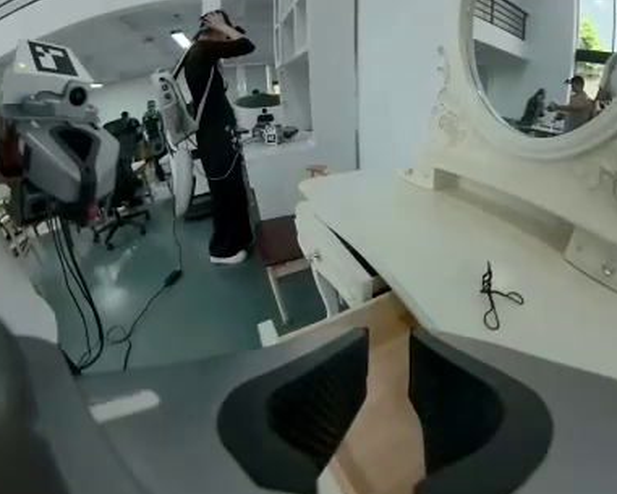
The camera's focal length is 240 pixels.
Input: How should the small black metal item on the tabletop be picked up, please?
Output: Gently, by its looped handles.
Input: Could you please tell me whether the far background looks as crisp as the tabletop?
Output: No, it looks softer.
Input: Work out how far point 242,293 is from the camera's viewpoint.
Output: 1638 mm
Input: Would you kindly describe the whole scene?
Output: A gripper with two dark fingers is positioned over an open drawer of a cream dressing table, which has a mirror and a small black metal tool on top. Behind it, a person dressed in black stands with raised arms near a chair, wearing equipment on their back. Other people, office chairs, cables and a robotic device with a square marker are also visible in the room.
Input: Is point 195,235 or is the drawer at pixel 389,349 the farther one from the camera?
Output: point 195,235
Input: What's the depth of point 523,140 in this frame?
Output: 389 mm
